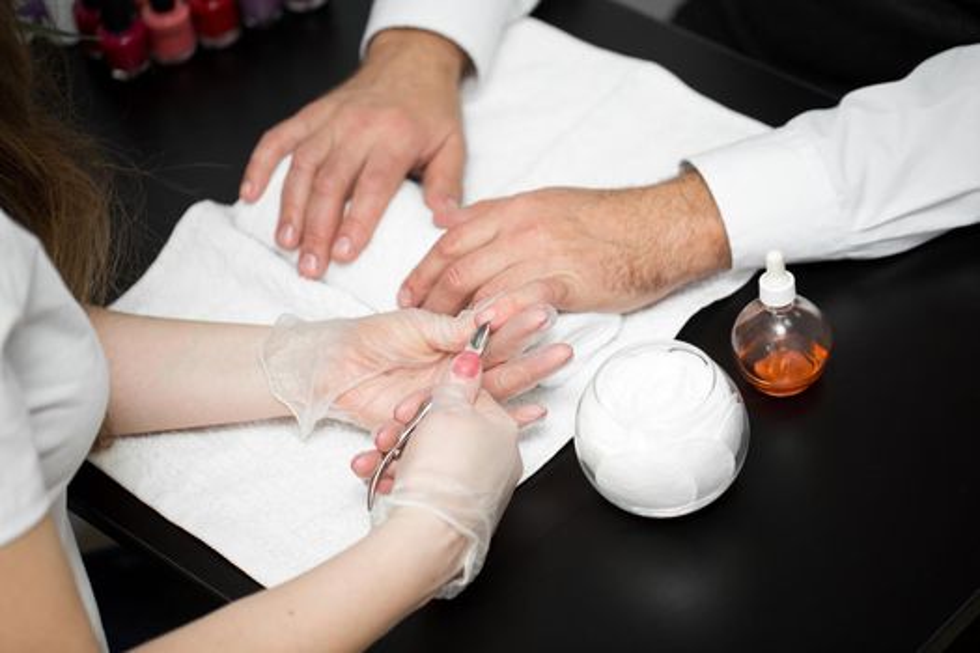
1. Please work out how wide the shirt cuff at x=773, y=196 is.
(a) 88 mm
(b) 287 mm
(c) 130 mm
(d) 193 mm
a
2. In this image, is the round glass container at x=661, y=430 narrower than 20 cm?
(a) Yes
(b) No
a
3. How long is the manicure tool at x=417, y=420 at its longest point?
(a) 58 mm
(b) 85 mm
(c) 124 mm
c
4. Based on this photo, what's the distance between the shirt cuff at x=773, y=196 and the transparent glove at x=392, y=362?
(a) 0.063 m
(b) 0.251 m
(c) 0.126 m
b
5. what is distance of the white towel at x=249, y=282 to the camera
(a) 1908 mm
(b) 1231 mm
b
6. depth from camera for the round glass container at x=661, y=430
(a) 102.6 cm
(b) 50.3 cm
a
